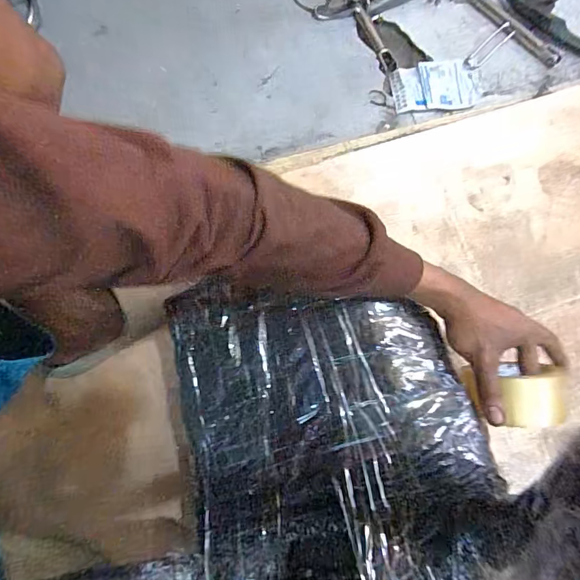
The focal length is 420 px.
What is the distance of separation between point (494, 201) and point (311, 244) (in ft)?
1.716

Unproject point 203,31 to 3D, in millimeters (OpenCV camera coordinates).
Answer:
(-177, -540, 890)

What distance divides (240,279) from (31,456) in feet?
1.684

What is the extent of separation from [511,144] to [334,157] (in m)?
0.314

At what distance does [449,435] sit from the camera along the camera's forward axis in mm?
377

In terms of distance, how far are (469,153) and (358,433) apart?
1.789ft

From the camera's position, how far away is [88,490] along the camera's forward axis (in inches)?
24.25

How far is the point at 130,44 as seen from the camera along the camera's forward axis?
0.922 metres

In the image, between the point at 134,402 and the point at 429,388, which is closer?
the point at 429,388

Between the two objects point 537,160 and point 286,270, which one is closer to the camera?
point 286,270

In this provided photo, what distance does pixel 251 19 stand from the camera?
2.879 ft

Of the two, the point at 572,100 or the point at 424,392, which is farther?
the point at 572,100

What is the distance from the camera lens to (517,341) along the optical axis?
0.386m

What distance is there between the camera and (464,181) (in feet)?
2.276

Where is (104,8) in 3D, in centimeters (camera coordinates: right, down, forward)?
(-39.1, -60.1, 92.9)

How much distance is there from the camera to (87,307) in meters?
0.610

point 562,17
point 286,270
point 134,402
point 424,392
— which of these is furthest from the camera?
point 562,17

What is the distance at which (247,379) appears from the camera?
0.451 m

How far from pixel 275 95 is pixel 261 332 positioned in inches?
22.30

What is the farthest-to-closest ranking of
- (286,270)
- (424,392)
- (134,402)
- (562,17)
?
(562,17)
(134,402)
(424,392)
(286,270)

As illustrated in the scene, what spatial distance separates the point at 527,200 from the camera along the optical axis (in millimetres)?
680

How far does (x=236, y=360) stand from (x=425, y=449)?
21.1cm

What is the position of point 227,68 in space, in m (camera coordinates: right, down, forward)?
(-0.122, -0.446, 0.854)
